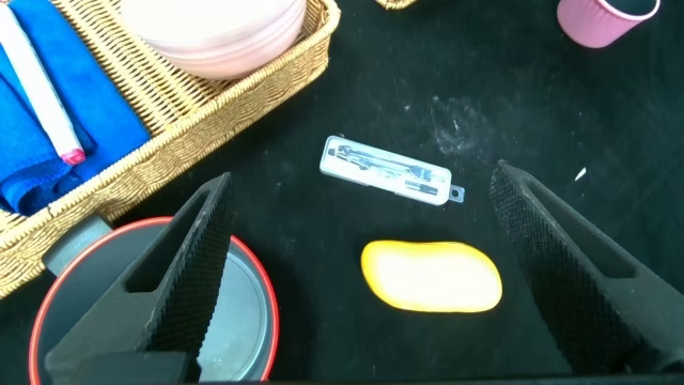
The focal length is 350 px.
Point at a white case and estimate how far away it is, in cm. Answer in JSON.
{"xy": [384, 170], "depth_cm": 32.7}
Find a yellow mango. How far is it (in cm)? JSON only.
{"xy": [431, 275], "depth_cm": 27.3}
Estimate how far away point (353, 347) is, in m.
0.290
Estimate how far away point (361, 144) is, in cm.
33.1
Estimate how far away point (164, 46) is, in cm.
24.7
